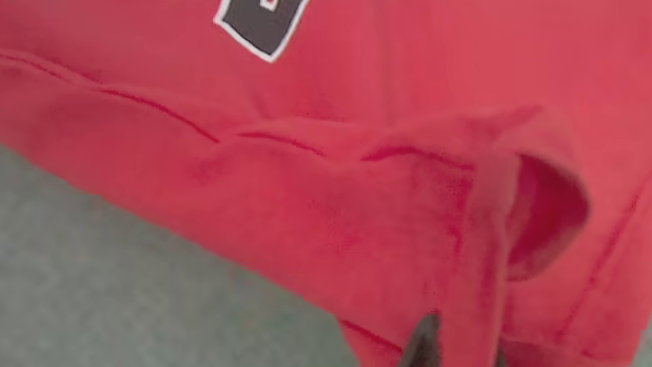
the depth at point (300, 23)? 21.4 cm
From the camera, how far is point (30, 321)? 15.9 cm
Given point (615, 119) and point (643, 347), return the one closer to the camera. Point (643, 347)
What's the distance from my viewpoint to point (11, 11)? 21.1 cm
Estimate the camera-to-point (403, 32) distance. 21.2 cm
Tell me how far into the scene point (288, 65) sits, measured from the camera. 20.3 cm
